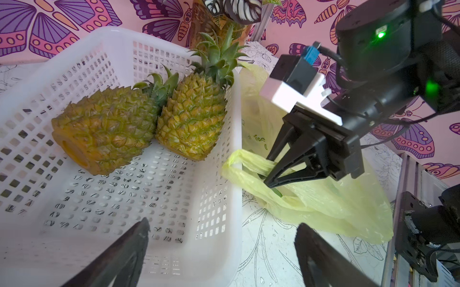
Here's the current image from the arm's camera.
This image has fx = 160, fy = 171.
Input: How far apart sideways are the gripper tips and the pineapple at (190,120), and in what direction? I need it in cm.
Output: 4.5 left
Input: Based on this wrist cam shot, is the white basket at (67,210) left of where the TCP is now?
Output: Yes.
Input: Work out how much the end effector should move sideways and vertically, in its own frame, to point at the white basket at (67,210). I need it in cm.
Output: 20.3 left, 8.5 down
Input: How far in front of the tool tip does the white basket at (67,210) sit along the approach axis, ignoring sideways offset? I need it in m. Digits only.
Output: 0.088
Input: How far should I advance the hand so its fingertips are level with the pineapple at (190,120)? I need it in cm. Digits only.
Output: 15.3
